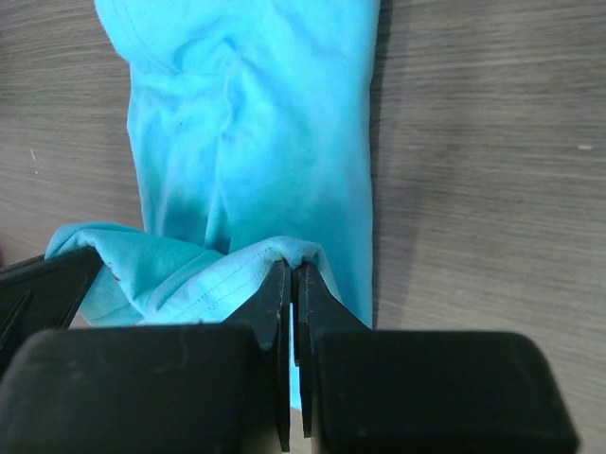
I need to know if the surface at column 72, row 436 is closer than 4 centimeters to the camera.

Yes

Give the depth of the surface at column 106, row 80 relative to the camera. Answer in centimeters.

About 27.9 centimeters

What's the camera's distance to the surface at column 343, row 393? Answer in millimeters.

About 30 millimeters

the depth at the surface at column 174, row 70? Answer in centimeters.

About 22.2 centimeters

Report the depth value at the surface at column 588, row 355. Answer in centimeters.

About 15.7 centimeters

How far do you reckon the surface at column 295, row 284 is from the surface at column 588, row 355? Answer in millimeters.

About 136 millimeters

